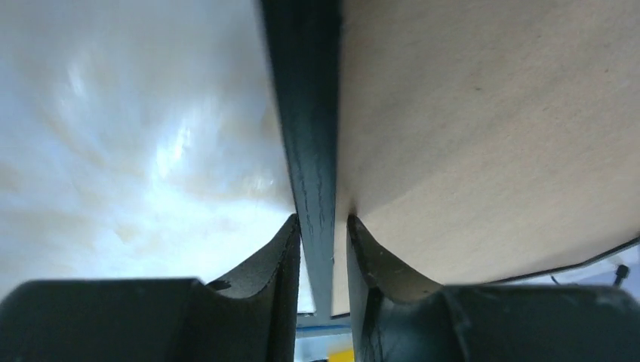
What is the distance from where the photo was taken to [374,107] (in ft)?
0.335

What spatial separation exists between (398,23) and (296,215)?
9.3 centimetres

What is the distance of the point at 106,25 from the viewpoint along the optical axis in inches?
2.59

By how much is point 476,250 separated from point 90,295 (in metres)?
0.281

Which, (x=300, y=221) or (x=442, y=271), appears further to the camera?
(x=442, y=271)

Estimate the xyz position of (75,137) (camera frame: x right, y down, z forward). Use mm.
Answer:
(-69, -12, 89)

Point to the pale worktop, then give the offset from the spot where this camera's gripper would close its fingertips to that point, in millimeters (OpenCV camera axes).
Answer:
(136, 151), offset (-57, -28, -51)

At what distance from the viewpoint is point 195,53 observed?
0.246 ft

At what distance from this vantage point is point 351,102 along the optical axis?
99 millimetres

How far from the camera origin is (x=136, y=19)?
0.066 m

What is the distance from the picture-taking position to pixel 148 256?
163mm

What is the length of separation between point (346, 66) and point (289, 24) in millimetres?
20

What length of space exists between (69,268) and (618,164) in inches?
11.42

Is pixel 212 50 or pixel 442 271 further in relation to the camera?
pixel 442 271

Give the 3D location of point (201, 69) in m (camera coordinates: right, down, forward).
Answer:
(-0.030, -0.027, 0.079)

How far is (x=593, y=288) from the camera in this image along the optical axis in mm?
33

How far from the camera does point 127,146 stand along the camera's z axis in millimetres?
96

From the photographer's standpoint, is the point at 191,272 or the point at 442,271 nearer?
the point at 191,272
